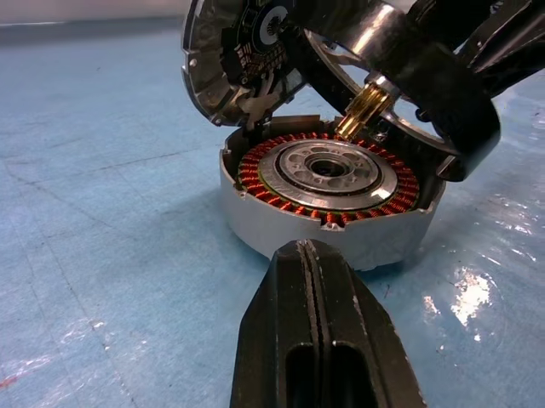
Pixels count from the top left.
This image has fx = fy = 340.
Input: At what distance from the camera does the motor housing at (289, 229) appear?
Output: 11.7 cm
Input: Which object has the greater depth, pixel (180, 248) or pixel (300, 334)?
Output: pixel (180, 248)
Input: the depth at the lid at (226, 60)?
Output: 13.0 cm
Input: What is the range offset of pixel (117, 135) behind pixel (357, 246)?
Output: 10.5 cm
